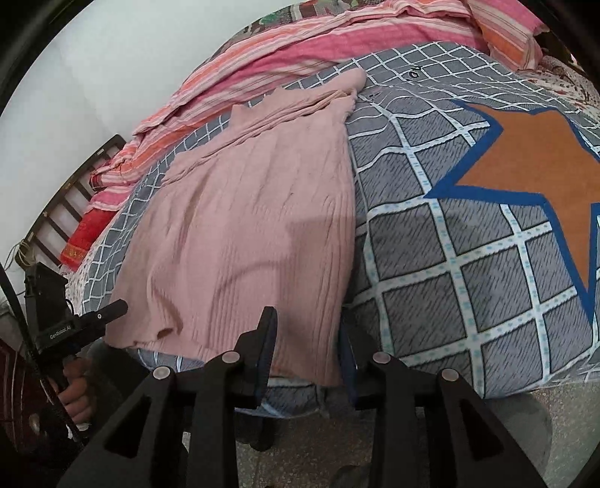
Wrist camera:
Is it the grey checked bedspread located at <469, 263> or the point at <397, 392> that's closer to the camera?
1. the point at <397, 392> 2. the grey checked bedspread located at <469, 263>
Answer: 1
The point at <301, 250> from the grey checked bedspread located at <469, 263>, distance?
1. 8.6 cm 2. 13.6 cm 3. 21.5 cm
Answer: 1
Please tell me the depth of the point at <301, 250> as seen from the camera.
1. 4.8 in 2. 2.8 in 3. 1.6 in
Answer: 1
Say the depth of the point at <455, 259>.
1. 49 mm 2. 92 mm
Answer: 2
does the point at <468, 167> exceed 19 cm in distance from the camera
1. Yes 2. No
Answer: 2
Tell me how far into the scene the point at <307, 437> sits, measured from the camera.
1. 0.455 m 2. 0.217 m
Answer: 1
